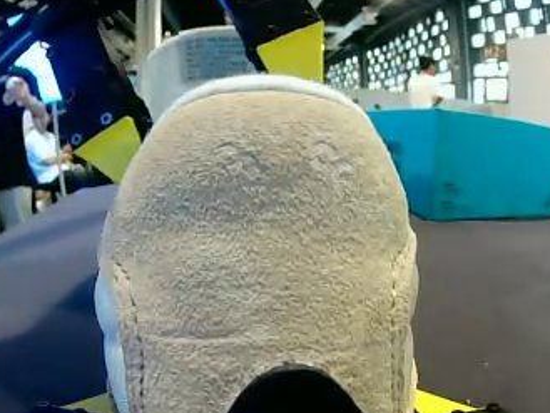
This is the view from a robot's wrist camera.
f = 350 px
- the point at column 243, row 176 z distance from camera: 60 millimetres
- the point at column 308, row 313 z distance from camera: 61 millimetres
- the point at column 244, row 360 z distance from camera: 58 millimetres
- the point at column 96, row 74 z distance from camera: 112 millimetres
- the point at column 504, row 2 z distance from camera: 4295 millimetres
